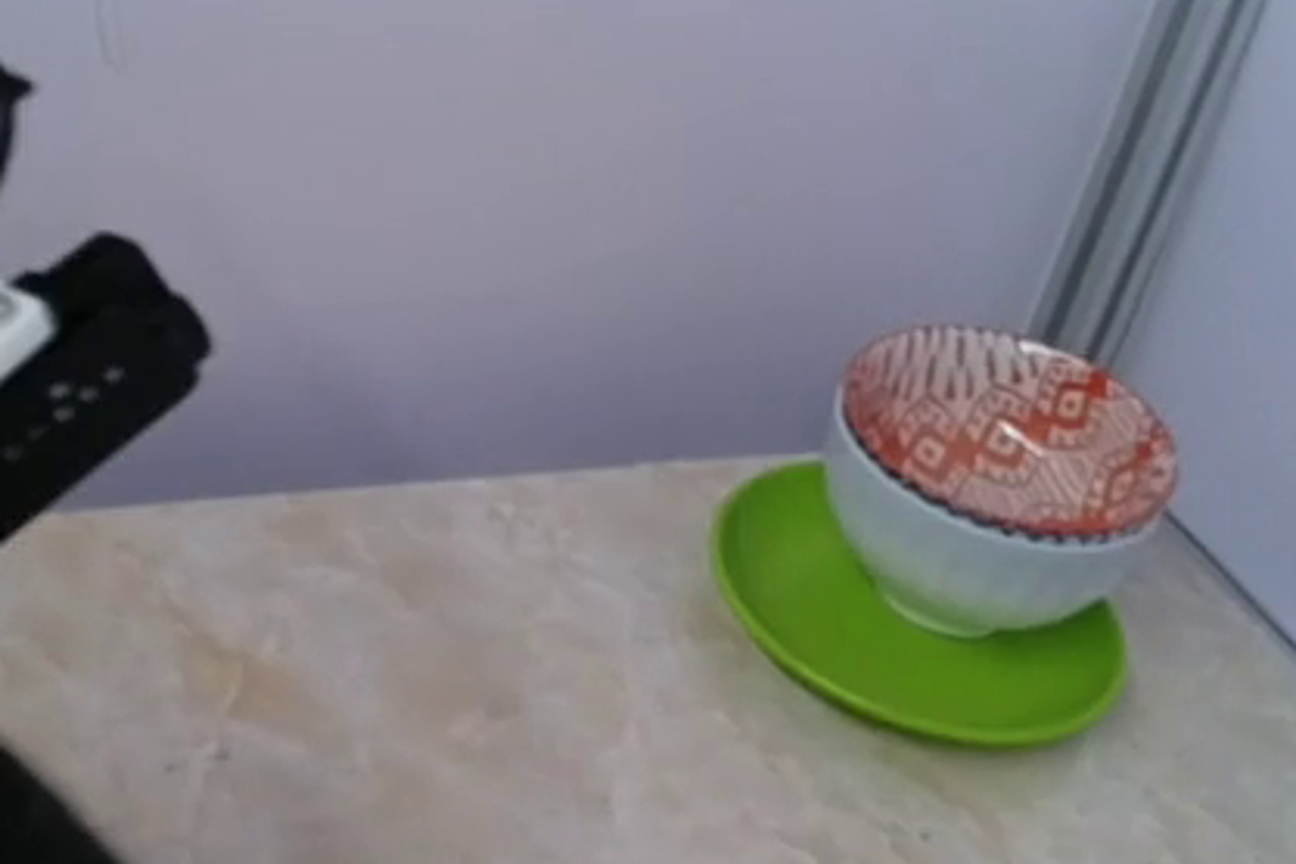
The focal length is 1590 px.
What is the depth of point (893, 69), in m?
0.590
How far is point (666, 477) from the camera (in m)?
0.599
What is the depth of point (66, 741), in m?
0.442
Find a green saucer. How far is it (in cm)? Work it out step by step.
Pixel: (1020, 688)
Opposite edges: (715, 529), (1099, 714)
Size in pixels = sqrt((1099 - 715)**2 + (714 - 529)**2) = 426 px
Physical size ~ 14.5 cm
Distance from the camera = focal length * physical size / size in pixels = 1590 * 14.5 / 426 = 54.1 cm
